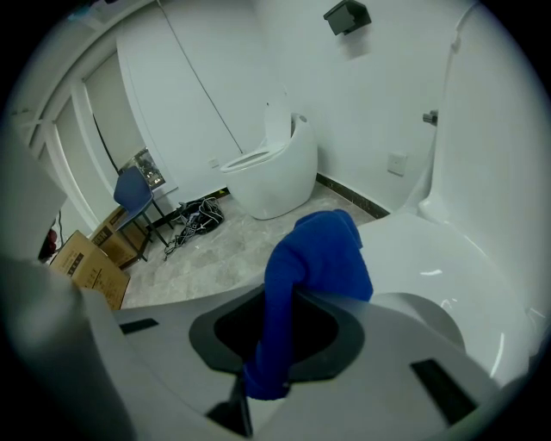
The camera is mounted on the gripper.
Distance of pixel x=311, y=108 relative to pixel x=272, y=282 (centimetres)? approx 115.7 cm
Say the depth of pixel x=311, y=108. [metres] The camera is 0.778 m from pixel x=311, y=108.
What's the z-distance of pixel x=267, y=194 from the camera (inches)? It's about 30.5 in away.
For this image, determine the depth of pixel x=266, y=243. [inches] I'd estimate 29.9 in.
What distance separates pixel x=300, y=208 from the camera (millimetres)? 944 mm.
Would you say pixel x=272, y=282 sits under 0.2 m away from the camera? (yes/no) Yes.
